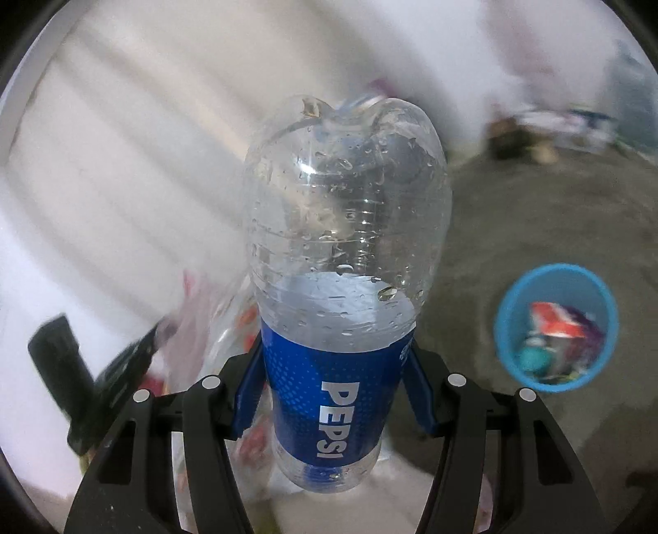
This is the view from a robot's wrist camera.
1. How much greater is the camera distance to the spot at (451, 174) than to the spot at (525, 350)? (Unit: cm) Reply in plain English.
How much farther the spot at (451, 174) is than the spot at (525, 350) from the camera: 67.6 centimeters.
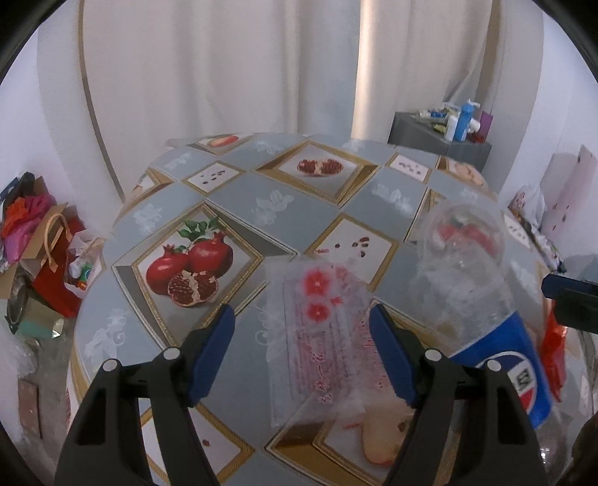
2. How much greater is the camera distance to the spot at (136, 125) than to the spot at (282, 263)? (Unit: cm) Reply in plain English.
How much farther the spot at (136, 125) is than the spot at (282, 263) from the camera: 45.5 centimeters.
